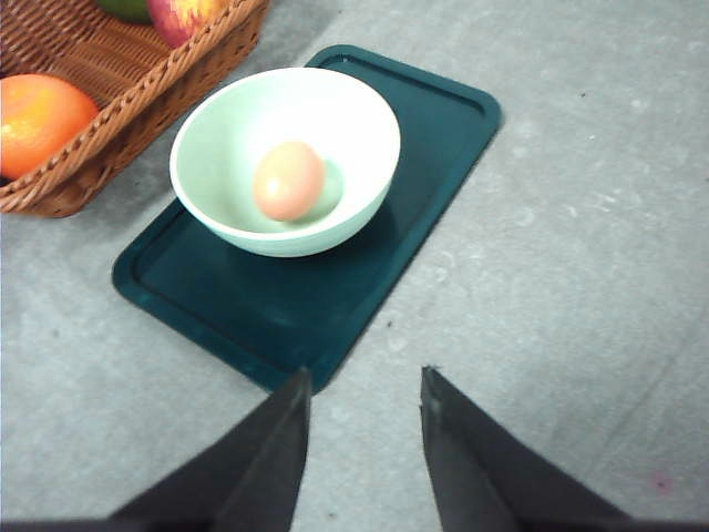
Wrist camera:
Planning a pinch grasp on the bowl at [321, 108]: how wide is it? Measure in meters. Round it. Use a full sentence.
The bowl at [321, 108] has a width of 0.13 m.

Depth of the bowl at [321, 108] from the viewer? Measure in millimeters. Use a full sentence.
The distance between the lens and the bowl at [321, 108] is 334 mm.

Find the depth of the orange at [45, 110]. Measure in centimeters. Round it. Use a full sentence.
The distance between the lens and the orange at [45, 110] is 32 cm.

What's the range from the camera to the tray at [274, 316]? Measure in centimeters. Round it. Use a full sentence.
The camera is separated from the tray at [274, 316] by 30 cm.

